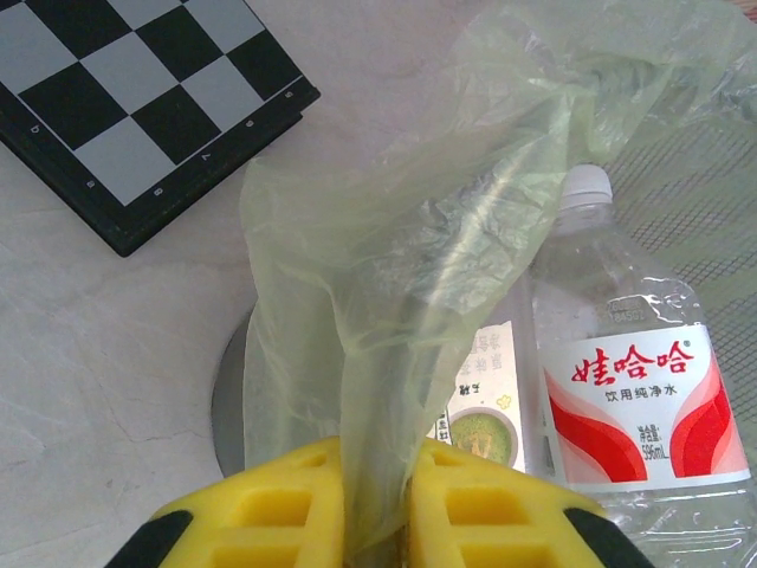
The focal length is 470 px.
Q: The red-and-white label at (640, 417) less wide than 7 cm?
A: yes
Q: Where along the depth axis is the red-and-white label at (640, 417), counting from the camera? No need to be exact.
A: 15 cm
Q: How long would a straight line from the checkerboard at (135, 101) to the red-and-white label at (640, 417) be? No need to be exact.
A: 31 cm
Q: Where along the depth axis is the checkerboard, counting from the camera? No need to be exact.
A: 29 cm
